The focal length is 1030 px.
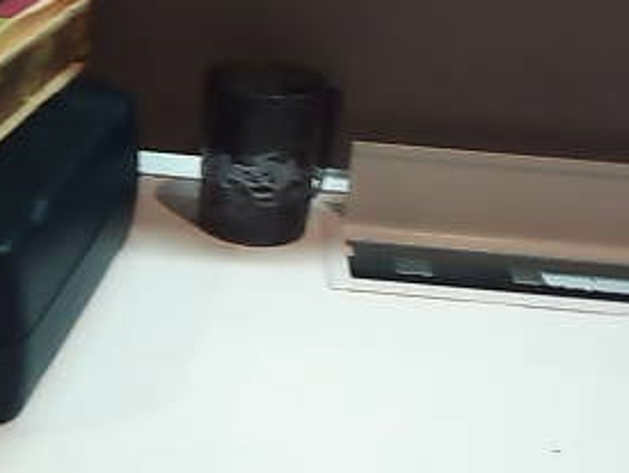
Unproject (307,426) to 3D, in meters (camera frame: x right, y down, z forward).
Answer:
(-0.003, 0.090, 0.490)

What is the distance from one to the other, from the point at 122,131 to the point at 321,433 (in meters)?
0.228

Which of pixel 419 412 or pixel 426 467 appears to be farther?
pixel 419 412

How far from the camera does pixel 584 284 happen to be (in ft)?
2.217

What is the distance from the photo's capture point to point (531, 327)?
61.3 cm

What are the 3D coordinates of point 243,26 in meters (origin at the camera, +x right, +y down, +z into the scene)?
(-0.047, -0.137, 0.698)

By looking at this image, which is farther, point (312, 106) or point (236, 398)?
point (312, 106)

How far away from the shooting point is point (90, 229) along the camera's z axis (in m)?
0.548

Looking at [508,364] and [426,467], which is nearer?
[426,467]

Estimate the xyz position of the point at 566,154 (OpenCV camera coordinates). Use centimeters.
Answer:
(17.0, -5.5, 74.2)

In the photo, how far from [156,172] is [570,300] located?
0.310 metres

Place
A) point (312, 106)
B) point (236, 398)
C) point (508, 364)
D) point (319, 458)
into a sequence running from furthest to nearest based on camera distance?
point (312, 106), point (508, 364), point (236, 398), point (319, 458)

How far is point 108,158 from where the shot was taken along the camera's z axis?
58.0 cm

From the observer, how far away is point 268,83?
0.675 m

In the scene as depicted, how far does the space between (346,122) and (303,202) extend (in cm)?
7.4

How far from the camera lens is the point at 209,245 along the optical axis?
66.8 centimetres

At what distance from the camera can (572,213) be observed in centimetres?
72.5

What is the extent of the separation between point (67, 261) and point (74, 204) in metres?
0.029

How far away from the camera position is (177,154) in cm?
73.9

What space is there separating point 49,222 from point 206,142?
0.213 m

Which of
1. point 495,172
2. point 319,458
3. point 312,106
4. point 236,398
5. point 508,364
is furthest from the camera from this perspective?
point 495,172

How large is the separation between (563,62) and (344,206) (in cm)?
17.0

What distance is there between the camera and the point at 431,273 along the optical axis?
0.668 metres
